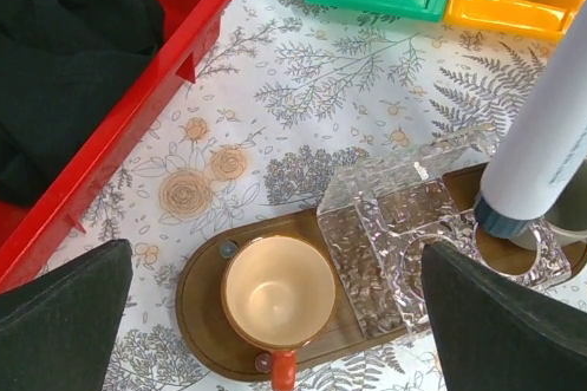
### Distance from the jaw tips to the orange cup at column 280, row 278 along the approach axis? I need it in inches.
2.4in

